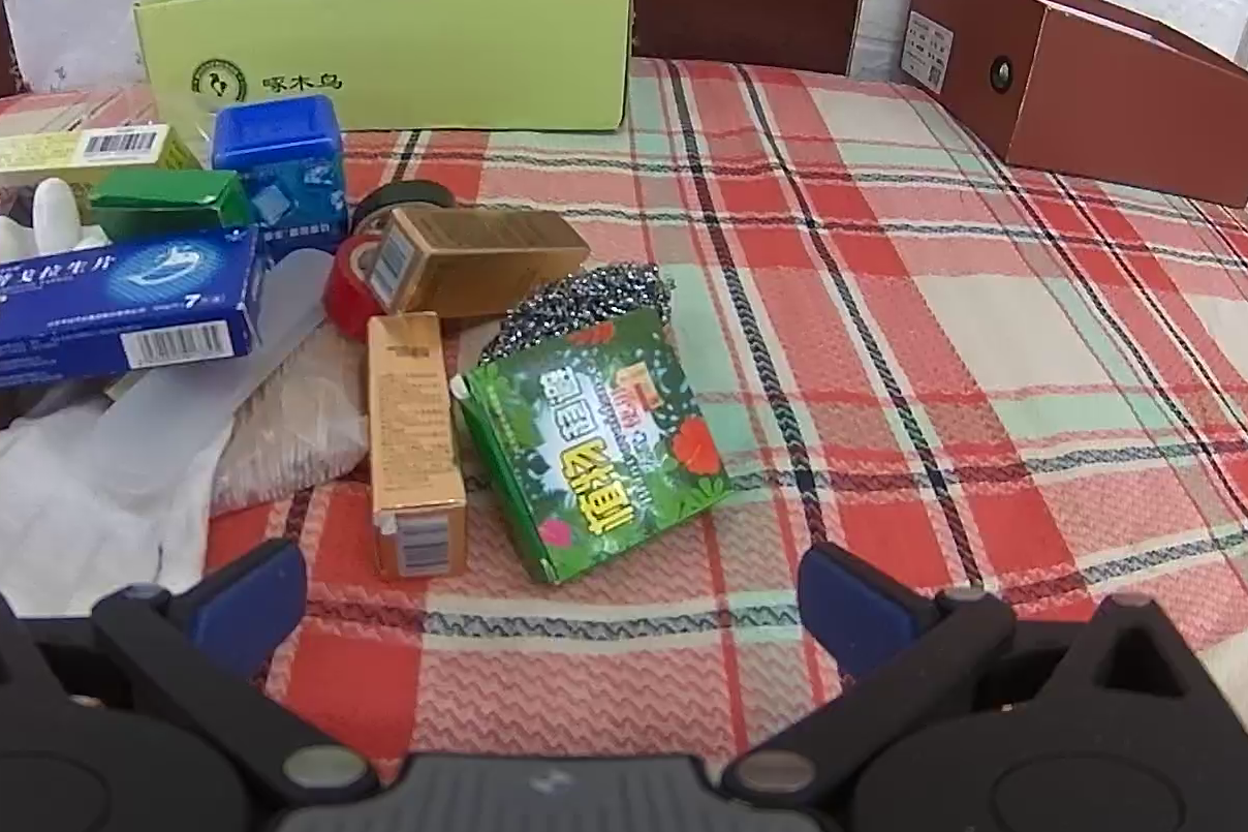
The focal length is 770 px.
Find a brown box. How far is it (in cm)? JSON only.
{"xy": [1071, 84], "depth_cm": 37.5}
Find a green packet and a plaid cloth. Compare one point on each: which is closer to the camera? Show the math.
Green packet: at (589, 429), depth ≈ 20.4 cm
Plaid cloth: at (1049, 392), depth ≈ 27.0 cm
Comparison: 20.4 < 27.0
Closer to the camera: green packet
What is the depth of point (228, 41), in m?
0.37
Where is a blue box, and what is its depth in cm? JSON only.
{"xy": [176, 299], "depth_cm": 20.8}
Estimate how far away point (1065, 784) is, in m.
0.05
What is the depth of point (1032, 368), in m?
0.28
